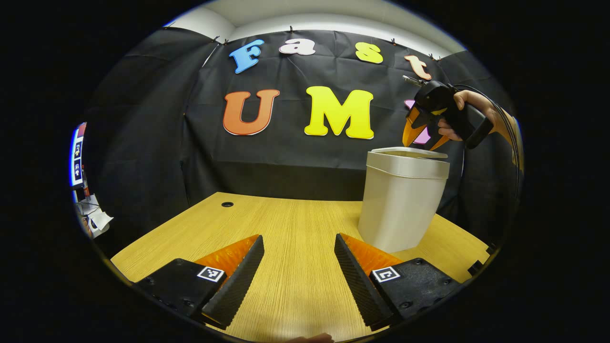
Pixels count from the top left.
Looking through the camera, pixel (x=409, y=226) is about 0.28m away.
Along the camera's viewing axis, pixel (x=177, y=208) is 0.57m out.
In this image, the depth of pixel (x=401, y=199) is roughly 0.27m.
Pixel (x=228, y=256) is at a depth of 0.09m.
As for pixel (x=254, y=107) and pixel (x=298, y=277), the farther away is pixel (x=254, y=107).
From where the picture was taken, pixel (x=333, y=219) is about 0.50m away.
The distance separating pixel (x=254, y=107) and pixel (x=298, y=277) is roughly 0.74m.
